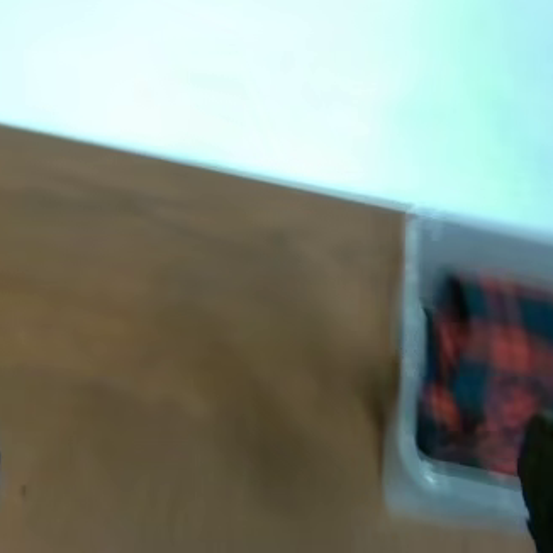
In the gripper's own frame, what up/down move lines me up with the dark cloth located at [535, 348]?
down: 18.0 centimeters
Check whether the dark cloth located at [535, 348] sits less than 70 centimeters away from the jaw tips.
yes
